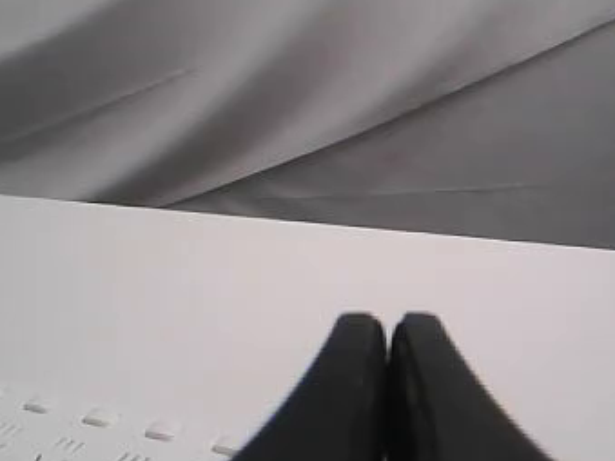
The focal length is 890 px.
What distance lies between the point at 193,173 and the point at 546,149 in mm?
605

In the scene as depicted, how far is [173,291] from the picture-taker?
71.2 centimetres

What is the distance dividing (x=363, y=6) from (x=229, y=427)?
2.889 feet

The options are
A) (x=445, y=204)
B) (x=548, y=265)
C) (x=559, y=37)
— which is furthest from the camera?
(x=445, y=204)

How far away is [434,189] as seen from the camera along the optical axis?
137.4 cm

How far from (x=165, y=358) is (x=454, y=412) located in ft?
1.79

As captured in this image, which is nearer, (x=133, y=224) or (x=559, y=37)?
(x=133, y=224)

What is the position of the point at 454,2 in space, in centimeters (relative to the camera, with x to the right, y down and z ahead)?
(20.6, -32.0, 122.9)

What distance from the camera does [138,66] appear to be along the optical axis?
4.879 feet

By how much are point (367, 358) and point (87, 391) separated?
519 millimetres

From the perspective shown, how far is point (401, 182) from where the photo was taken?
54.85 inches

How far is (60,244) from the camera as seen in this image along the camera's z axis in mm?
822

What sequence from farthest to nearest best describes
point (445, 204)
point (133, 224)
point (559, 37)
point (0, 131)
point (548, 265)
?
point (0, 131) > point (445, 204) > point (559, 37) > point (133, 224) > point (548, 265)

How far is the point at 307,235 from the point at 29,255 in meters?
0.24

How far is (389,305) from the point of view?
65.7 centimetres

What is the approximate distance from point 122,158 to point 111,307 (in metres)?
0.91

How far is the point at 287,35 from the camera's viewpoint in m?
1.35

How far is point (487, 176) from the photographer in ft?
4.35

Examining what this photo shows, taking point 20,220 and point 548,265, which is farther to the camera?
point 20,220

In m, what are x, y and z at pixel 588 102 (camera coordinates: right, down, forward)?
(0.389, -0.177, 1.207)

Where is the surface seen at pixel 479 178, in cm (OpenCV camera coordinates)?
(26.0, -7.8, 133.1)

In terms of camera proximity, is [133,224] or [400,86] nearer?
[133,224]

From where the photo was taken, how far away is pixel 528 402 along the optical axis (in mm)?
531
